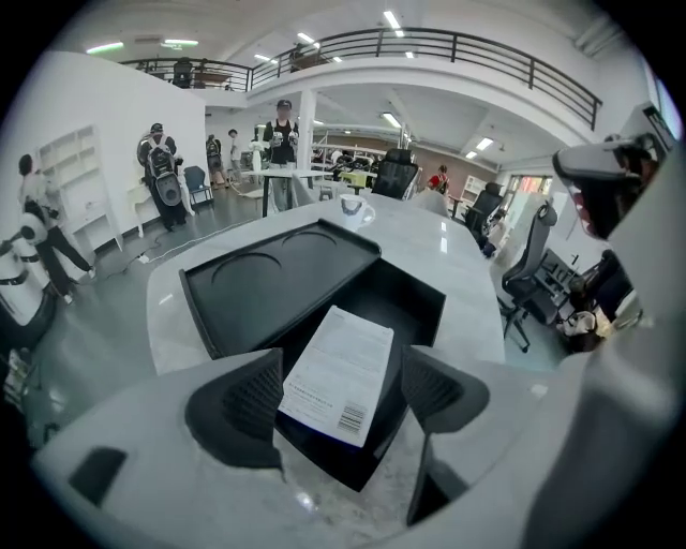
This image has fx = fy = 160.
Measure the straight-line distance from the open black box seen at (413,305) to the white mug seen at (353,209).

0.287 m

Please compare the spot at (233,209) and the open black box seen at (413,305) and say which is nearer to the camera.

The open black box seen at (413,305)

distance from camera to the white mug seen at (353,209)?

0.413 m

Depth estimate for the spot at (203,308), please.

0.131 m

